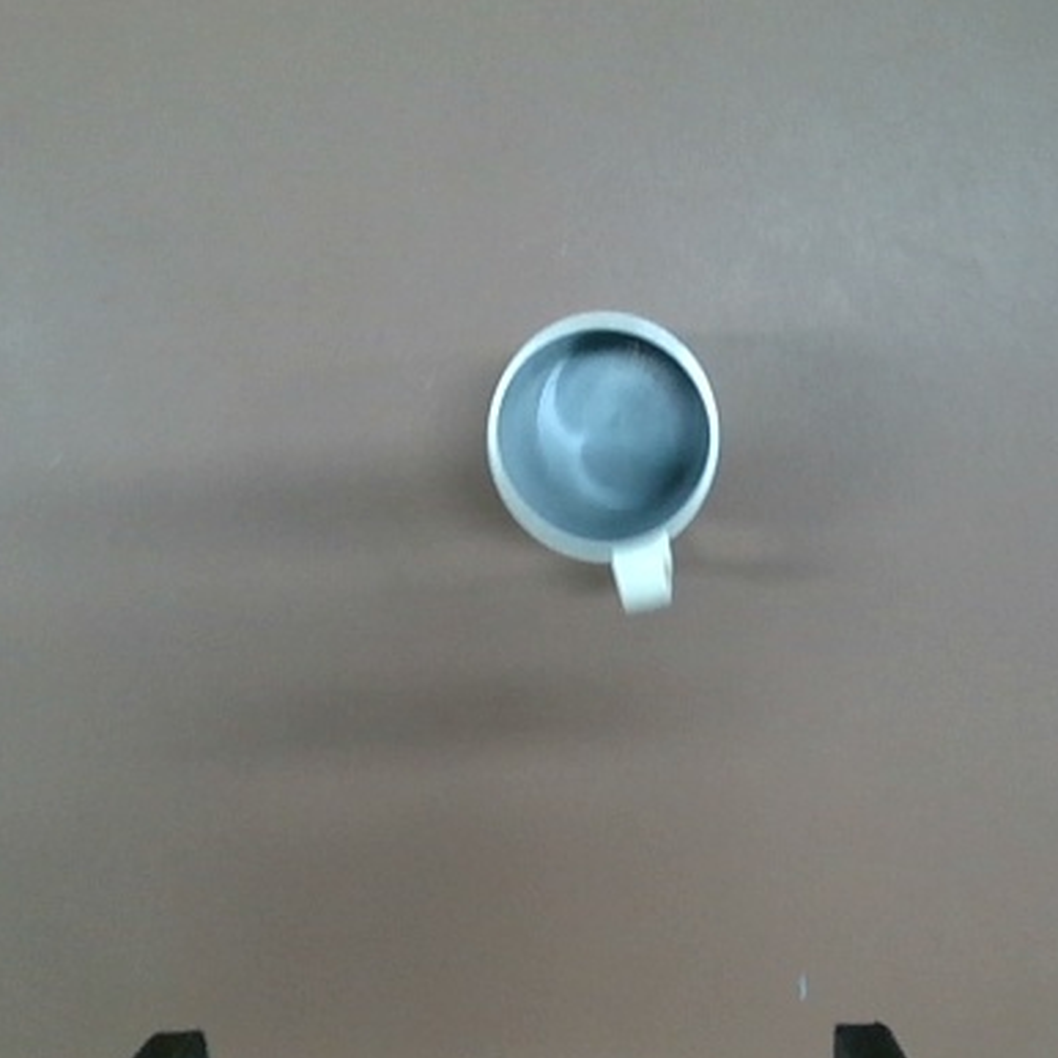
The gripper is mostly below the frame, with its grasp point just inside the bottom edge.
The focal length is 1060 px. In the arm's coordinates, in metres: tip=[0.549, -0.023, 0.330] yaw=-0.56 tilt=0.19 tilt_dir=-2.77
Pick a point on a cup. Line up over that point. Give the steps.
Cup: pixel (604, 407)
Going straight down, the gripper lands at: (646, 593)
Error right in the image ≈ -0.018 m
Error up in the image ≈ 0.084 m
Image right, in the arm's axes = (cos(yaw), sin(yaw)) = (cos(-0.56), sin(-0.56)) = (0.847, -0.531)
Image up, in the arm's axes = (-sin(yaw), cos(yaw)) = (0.531, 0.847)
Move = error right * image right + error up * image up = -0.018 * (0.847, -0.531) + 0.084 * (0.531, 0.847) = (0.029, 0.081) m
Target = tip + move = (0.549, -0.023) + (0.029, 0.081) = (0.578, 0.058) m
Length of the move = sqrt(0.029^2 + 0.081^2) = 0.086 m
Lined up before moving (within 0.02 m)? 0.086 >= 0.02, so no
